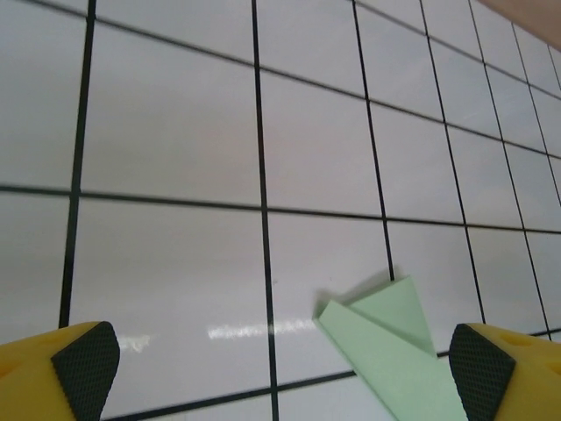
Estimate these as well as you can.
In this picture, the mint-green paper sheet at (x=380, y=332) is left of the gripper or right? right
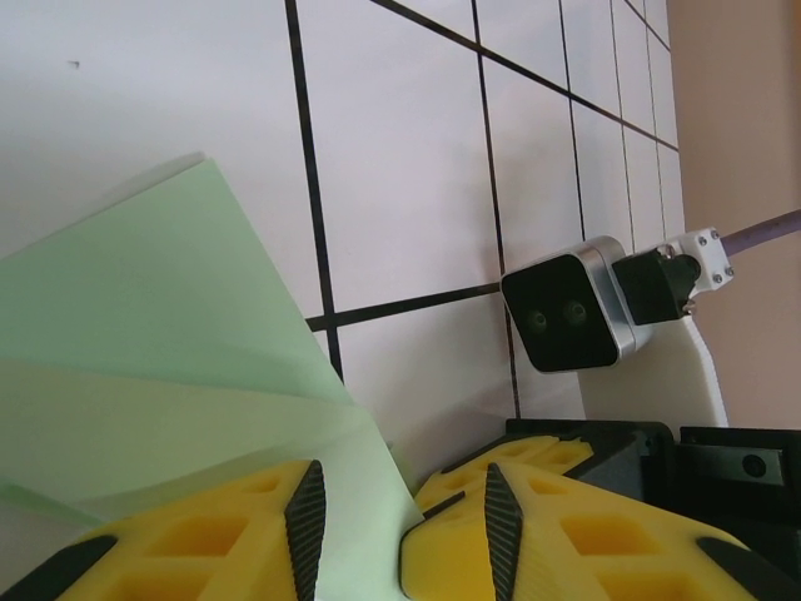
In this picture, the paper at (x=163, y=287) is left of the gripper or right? left
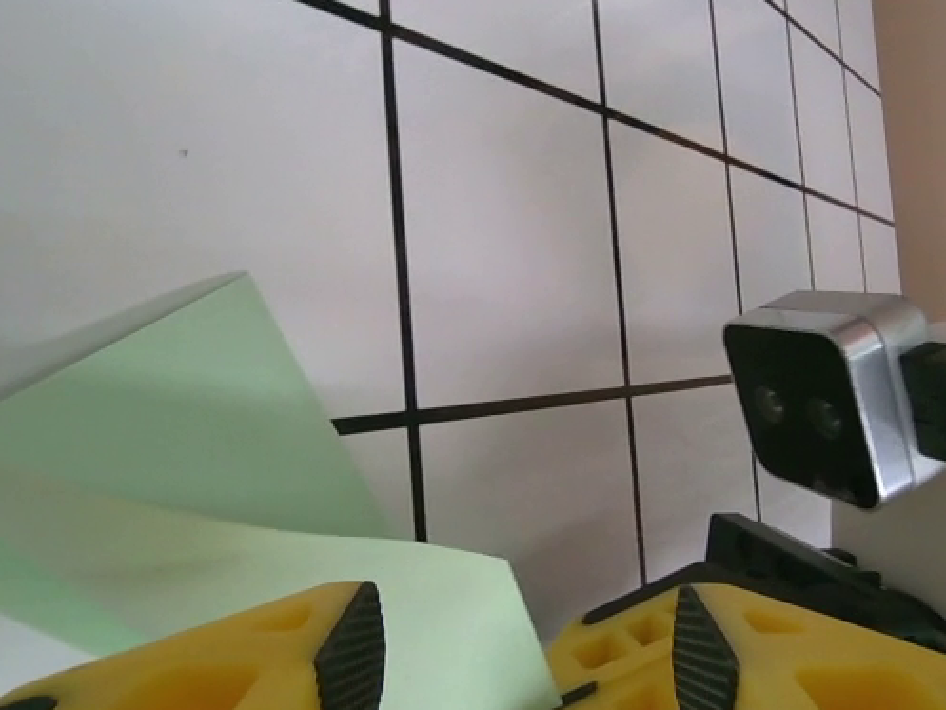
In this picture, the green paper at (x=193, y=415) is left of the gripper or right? left
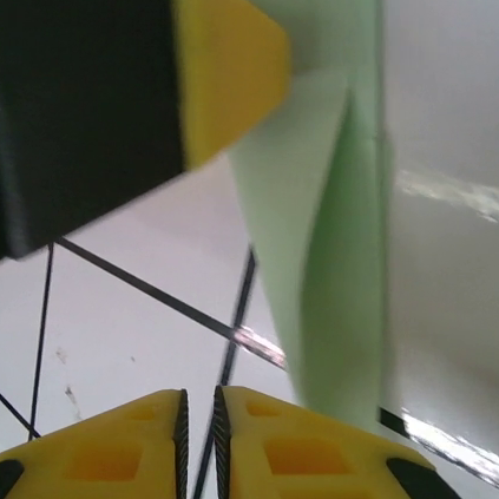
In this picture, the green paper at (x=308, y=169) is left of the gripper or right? right
